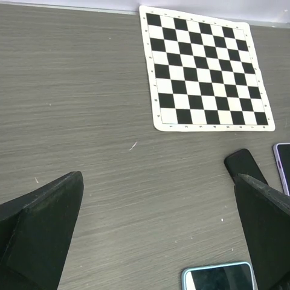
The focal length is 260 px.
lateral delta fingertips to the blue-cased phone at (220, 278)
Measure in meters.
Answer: right by 0.115 meters
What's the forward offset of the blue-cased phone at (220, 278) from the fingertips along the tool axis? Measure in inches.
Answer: 1.7 inches
